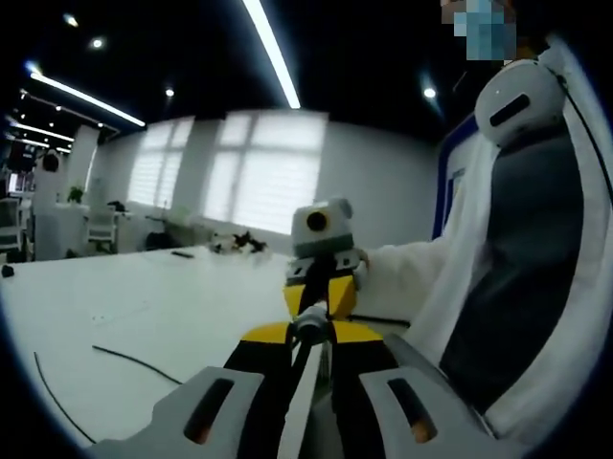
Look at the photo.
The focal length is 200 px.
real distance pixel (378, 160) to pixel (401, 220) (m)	0.83
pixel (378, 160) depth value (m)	2.39
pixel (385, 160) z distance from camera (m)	2.38
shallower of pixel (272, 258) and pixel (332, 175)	pixel (272, 258)
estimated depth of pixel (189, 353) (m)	0.37
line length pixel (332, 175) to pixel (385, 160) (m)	0.73
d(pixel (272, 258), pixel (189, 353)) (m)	1.46
